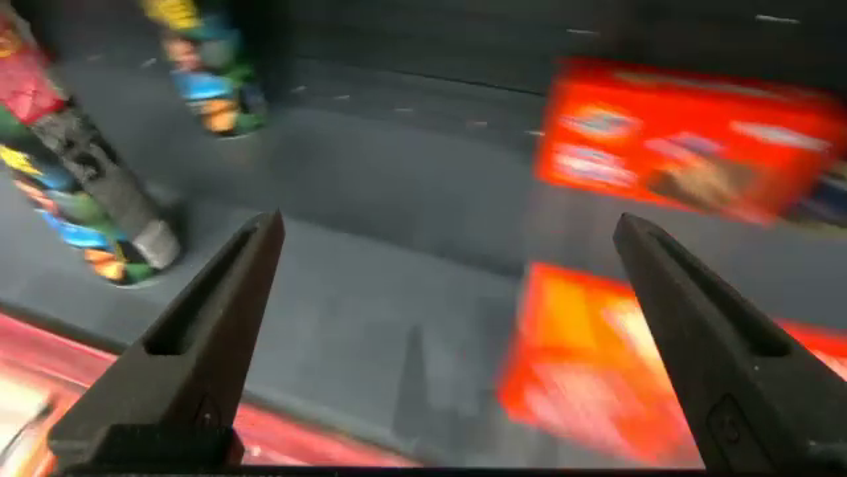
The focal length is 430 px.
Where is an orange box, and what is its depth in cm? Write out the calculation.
Position in the image: (704, 143)
Endpoints: (680, 206), (705, 76)
Size in the image = √((705 - 680)² + (206 - 76)²) = 132 px
Physical size ≈ 10.3 cm
Distance from the camera = focal length × physical size / size in the image = 430 × 10.3 / 132 = 33.6 cm
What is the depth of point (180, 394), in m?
0.068
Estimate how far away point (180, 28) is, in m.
0.350
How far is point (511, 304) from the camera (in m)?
0.314
